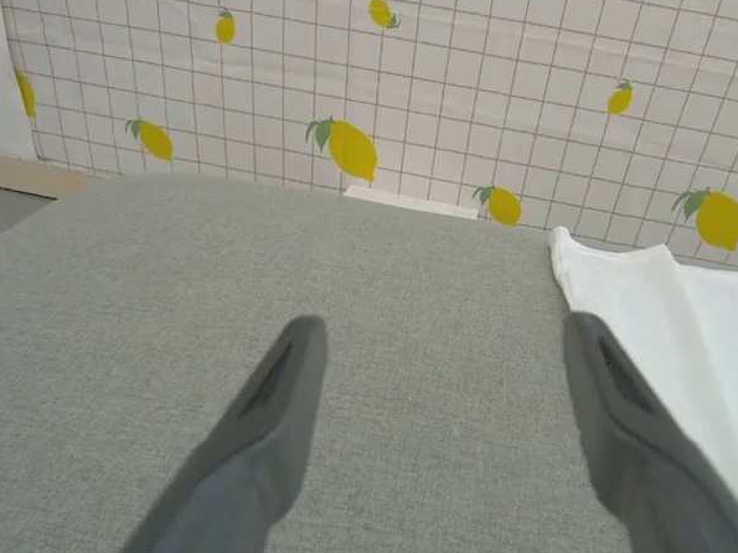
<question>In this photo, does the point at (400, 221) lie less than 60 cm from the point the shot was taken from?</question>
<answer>yes</answer>
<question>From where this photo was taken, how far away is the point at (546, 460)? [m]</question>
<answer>roughly 0.262 m</answer>
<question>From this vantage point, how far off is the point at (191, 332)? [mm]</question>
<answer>roughly 332 mm</answer>
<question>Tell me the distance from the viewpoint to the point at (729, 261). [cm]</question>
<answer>roughly 92.1 cm</answer>
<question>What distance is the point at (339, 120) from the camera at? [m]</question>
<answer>roughly 0.976 m</answer>
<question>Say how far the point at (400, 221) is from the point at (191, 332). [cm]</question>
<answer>roughly 19.4 cm</answer>
